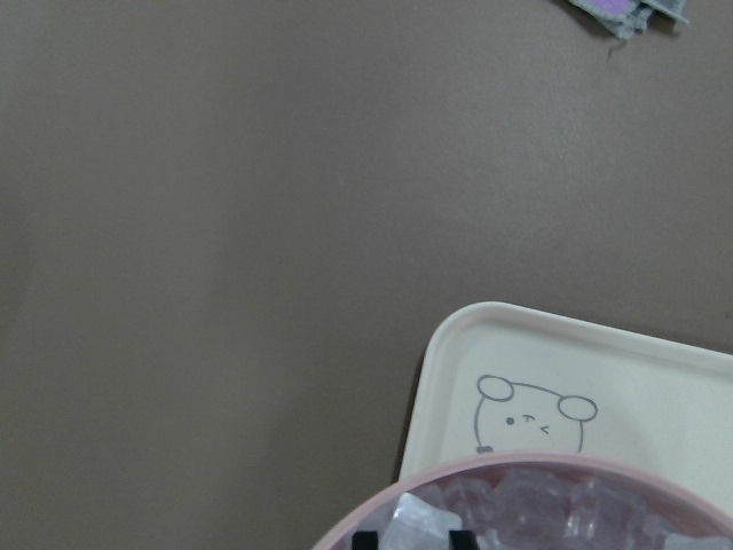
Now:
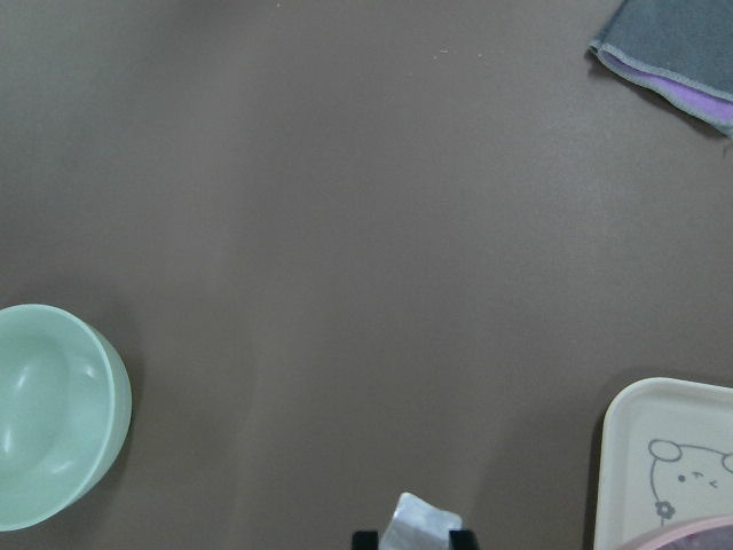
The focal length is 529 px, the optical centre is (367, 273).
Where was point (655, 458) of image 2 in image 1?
[483, 397]
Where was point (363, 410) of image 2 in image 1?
[154, 325]
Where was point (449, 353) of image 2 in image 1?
[264, 264]
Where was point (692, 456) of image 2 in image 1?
[525, 396]
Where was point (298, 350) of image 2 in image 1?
[85, 249]
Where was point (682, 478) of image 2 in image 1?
[510, 421]
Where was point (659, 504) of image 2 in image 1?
[480, 449]
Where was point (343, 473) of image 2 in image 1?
[119, 398]
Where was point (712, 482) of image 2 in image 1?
[544, 428]
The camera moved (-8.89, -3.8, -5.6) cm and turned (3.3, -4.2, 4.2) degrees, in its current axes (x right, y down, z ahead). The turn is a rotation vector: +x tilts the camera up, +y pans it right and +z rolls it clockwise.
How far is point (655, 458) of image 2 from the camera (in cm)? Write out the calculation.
Same point in image 1: (483, 397)
Lens distortion: small
With the camera's turn undone = (483, 397) rotated by (-3.3, 4.2, -4.2) degrees = (537, 422)
Disparity in x = 537 - 655 = -118 px
Pixels from centre = 537 - 367 = 170 px
Depth = (focal length * move right - pixels from centre * move ahead) / disparity = (529 * (-8.89) - 170 * (-5.6)) / (-118) = (-4702.81 - (-952)) / (-118) = -3750.81 / (-118) = 31.8 cm
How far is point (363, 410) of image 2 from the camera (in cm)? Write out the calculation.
Same point in image 1: (154, 325)
Lens distortion: small
With the camera's turn undone = (154, 325) rotated by (-3.3, 4.2, -4.2) degrees = (202, 368)
Disparity in x = 202 - 363 = -161 px
Pixels from centre = 202 - 367 = -165 px
Depth = (focal length * move right - pixels from centre * move ahead) / disparity = (529 * (-8.89) - (-165) * (-5.6)) / (-161) = (-4702.81 - 924) / (-161) = -5626.81 / (-161) = 34.9 cm
